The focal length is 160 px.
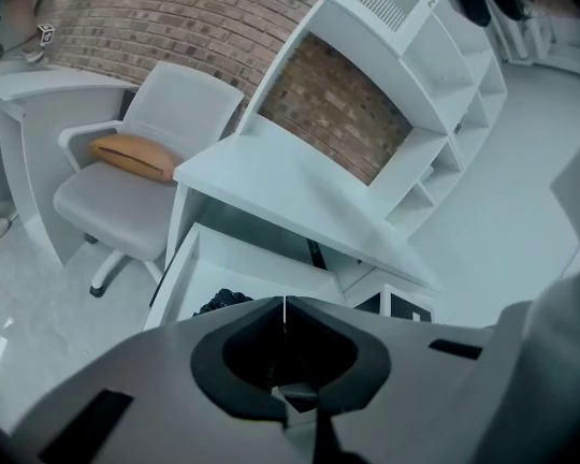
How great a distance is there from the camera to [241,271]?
1.117ft

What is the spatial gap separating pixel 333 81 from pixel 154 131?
83.4 cm

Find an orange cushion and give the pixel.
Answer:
[135, 155]

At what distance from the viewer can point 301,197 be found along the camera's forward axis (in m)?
0.302

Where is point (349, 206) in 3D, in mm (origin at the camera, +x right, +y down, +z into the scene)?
(187, -78, 492)

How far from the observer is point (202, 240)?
0.279 metres

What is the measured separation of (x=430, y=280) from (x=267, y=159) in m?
0.679

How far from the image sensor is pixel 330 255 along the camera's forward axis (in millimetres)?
469

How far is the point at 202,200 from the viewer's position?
0.332 metres

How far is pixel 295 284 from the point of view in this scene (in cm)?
38.6

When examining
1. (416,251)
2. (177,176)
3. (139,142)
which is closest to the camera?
(177,176)

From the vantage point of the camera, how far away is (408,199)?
2.760 ft

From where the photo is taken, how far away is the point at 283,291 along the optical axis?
0.372 meters

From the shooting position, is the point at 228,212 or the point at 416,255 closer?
the point at 228,212

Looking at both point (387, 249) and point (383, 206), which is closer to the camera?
point (387, 249)

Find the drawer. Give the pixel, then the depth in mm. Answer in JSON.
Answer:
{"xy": [200, 271], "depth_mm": 291}

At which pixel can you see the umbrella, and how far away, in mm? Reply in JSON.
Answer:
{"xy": [222, 301], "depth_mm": 186}

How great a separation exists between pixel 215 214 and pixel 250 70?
0.653 metres

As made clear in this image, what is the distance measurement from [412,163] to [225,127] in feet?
2.809

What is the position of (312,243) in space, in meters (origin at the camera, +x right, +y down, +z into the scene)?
(0.076, 0.040, 0.563)
